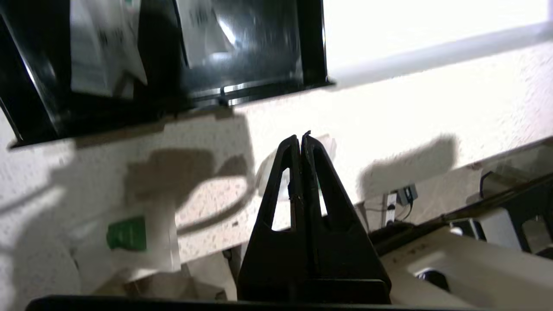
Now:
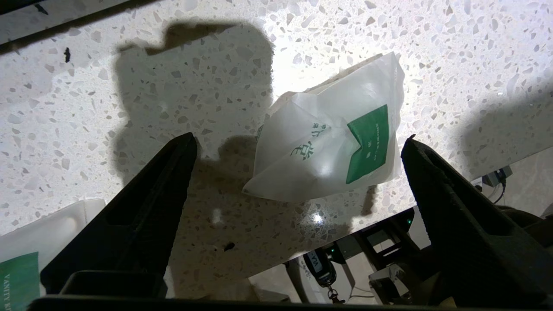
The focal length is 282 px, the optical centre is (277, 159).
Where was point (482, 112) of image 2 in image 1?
[373, 165]
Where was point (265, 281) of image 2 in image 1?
[204, 274]
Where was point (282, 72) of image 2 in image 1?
[279, 135]
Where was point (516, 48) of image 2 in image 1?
[390, 137]
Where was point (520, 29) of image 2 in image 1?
[392, 129]
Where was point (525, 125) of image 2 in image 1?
[393, 174]
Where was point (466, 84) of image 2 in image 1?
[366, 151]
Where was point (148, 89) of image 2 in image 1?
[211, 136]
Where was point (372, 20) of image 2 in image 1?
[326, 116]
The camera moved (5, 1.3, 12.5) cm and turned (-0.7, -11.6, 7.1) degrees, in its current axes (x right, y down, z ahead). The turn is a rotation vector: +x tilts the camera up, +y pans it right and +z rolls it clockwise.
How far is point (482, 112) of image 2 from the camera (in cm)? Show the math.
Match in image 1: (373, 165)
Lens distortion: small
Without the rotation = (373, 165) rotated by (0.7, 11.6, -7.1) degrees = (442, 145)
Disparity in x = 442 − 482 = -40 px
Pixels from centre = 442 − 277 = 165 px
Depth = (focal length × move right − pixels from centre × move ahead) / disparity = (282 × 5 − 165 × 12.5) / (-40) = (1410 − 2062.5) / (-40) = -652.5 / (-40) = 16.3 cm
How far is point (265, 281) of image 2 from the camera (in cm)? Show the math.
Match in image 1: (204, 274)
Lens distortion: small
Without the rotation = (204, 274) rotated by (0.7, 11.6, -7.1) degrees = (277, 272)
Disparity in x = 277 − 265 = 12 px
Pixels from centre = 277 − 277 = 0 px
Depth = (focal length × move right − pixels from centre × move ahead) / disparity = (282 × 5 − 0 × 12.5) / 12 = (1410 − 0) / 12 = 1410 / 12 = 117.5 cm
